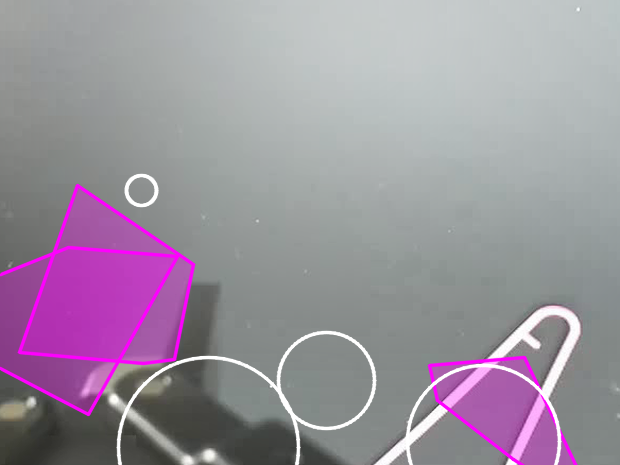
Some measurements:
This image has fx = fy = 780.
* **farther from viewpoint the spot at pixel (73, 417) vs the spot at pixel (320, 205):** spot at pixel (320, 205)
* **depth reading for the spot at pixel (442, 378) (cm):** 65
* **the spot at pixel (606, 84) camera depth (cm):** 55
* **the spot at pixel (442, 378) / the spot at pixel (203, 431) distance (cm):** 57
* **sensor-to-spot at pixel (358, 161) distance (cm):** 60
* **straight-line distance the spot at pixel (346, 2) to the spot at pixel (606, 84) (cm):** 19
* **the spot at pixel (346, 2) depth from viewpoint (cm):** 56
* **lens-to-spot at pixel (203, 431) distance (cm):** 10
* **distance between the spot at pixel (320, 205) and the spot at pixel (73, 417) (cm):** 51
